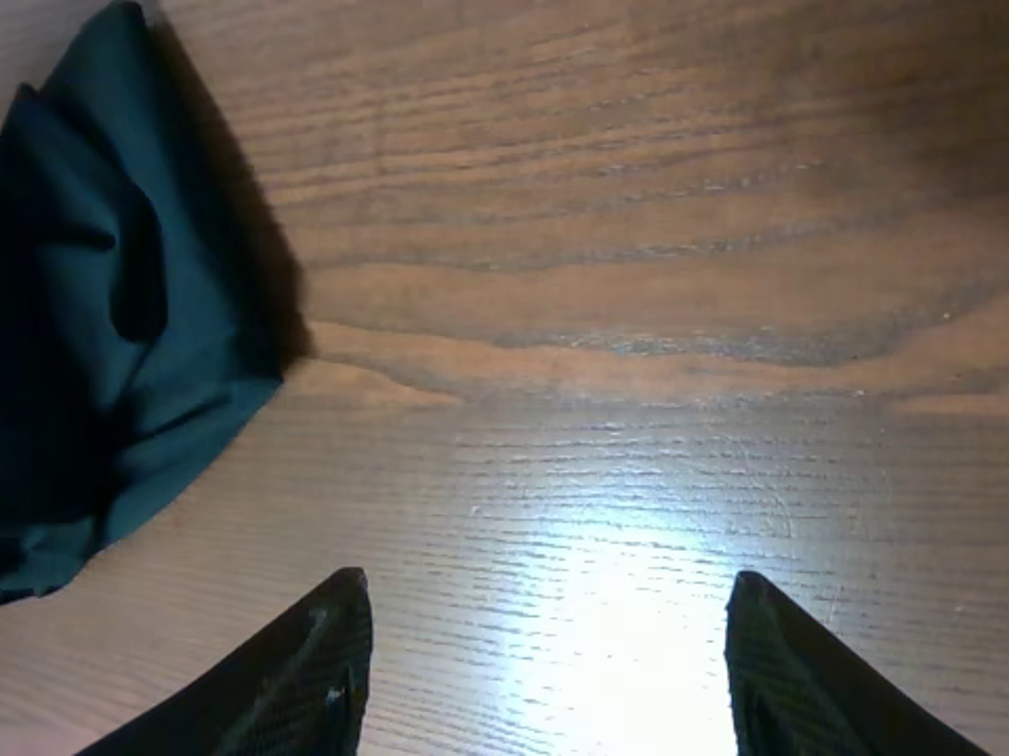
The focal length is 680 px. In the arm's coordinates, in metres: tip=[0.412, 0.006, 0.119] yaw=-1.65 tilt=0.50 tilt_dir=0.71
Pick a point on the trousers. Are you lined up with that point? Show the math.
Trousers: pixel (30, 358)
Where the gripper would land: (701, 451)
Gap right in the picture ≈ -0.280 m
Gap up in the picture ≈ 0.024 m
Picture right, in the arm's axes = (cos(yaw), sin(yaw)) = (cos(-1.65), sin(-1.65)) = (-0.079, -0.997)
Picture up, in the arm's axes = (-sin(yaw), cos(yaw)) = (0.997, -0.079)
Move = gap right · picture right + gap up · picture up = -0.280 · (-0.079, -0.997) + 0.024 · (0.997, -0.079) = (0.046, 0.277) m
Goal = tip + move = (0.412, 0.006) + (0.046, 0.277) = (0.458, 0.283) m
Length of the move = √(0.046² + 0.277²) = 0.281 m
Lined up (within 0.02 m)? 0.281 ≥ 0.02, so no
